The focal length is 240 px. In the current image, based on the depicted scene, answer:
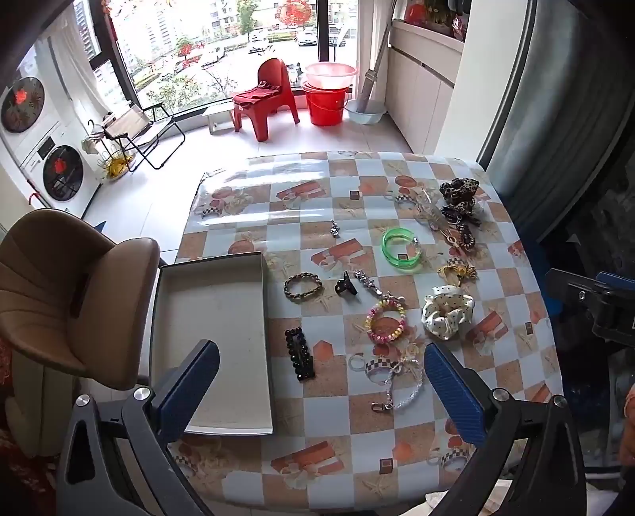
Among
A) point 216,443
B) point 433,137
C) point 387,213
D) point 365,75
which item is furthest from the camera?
point 365,75

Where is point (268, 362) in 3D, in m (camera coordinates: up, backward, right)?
(-0.131, -0.331, -0.076)

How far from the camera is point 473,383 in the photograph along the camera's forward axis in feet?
0.241

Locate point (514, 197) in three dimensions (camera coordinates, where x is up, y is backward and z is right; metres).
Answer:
(0.212, -0.515, 0.553)

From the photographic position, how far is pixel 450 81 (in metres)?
0.718

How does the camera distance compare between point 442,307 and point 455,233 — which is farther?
point 455,233

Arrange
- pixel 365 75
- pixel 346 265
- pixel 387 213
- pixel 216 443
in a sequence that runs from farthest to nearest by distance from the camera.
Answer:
pixel 365 75, pixel 387 213, pixel 346 265, pixel 216 443

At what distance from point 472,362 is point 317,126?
183.5cm

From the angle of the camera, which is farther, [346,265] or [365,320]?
[346,265]

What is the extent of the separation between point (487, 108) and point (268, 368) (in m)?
0.840

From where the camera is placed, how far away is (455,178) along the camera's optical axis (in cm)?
48.3

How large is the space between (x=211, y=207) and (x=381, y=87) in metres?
1.777

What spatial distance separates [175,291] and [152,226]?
1181 mm

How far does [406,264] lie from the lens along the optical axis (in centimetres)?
42.5

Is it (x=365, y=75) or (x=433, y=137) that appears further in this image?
(x=365, y=75)

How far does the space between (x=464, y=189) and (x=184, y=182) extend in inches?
64.27

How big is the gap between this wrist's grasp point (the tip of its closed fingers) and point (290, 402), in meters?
0.258

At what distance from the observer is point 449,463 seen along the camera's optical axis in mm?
254

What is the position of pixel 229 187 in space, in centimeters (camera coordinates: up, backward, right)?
(20.1, -53.4, -21.8)

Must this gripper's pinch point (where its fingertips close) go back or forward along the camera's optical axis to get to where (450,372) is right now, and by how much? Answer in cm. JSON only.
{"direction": "back", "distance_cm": 4.6}

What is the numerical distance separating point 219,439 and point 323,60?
2255 millimetres

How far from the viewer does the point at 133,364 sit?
0.481 meters

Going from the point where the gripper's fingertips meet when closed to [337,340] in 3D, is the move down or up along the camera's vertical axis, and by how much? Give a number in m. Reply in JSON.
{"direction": "down", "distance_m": 0.072}

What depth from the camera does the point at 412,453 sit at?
27.4 cm

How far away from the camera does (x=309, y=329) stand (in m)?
0.381

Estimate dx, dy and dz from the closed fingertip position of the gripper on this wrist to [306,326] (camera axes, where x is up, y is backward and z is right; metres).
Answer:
(-0.052, -0.253, -0.021)

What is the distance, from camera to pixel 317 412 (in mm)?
319
